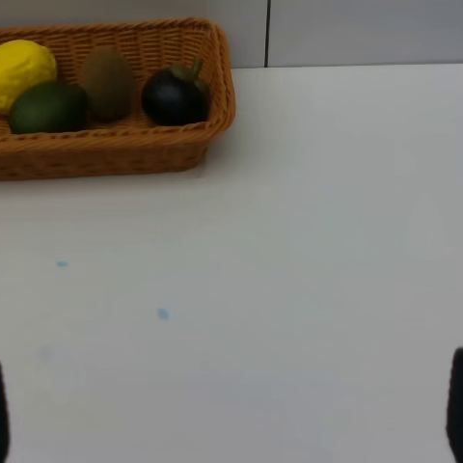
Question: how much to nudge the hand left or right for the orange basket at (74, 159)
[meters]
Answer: 0.125 meters to the left

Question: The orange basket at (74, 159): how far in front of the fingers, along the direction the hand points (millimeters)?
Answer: around 423 millimeters

